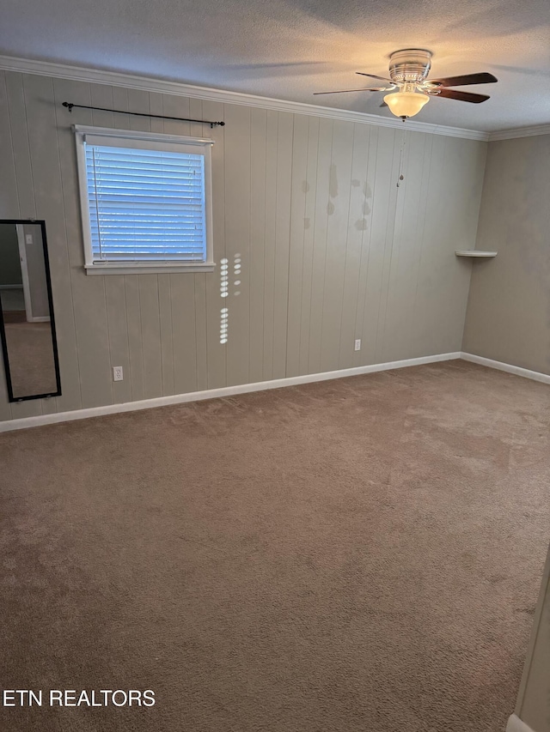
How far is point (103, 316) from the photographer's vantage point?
154 inches

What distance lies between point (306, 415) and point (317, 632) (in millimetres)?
2306

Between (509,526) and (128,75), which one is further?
(128,75)

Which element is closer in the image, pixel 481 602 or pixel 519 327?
pixel 481 602

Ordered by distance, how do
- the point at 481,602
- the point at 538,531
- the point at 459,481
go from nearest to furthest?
the point at 481,602 < the point at 538,531 < the point at 459,481

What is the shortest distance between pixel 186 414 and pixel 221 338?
753mm

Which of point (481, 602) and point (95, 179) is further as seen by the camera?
point (95, 179)

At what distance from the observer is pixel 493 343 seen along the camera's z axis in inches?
228

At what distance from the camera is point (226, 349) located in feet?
14.8

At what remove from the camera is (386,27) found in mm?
2545

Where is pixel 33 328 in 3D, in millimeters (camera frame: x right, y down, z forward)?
(-1757, -275, 3676)

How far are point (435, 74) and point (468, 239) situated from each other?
273 cm

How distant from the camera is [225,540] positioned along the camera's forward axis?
2.52m

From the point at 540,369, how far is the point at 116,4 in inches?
194

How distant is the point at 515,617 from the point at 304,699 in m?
0.97

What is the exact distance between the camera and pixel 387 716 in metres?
1.64

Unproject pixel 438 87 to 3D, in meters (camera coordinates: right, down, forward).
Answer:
(0.96, -1.63, 2.96)

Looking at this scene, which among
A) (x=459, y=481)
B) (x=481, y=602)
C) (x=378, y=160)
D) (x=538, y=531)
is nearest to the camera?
(x=481, y=602)

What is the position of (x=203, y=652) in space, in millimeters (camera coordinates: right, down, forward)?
(-265, 1060, 1868)

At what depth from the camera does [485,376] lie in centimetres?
547

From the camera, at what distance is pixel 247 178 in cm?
425

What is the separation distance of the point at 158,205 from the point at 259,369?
1.70 m

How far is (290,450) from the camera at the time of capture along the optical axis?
354 cm
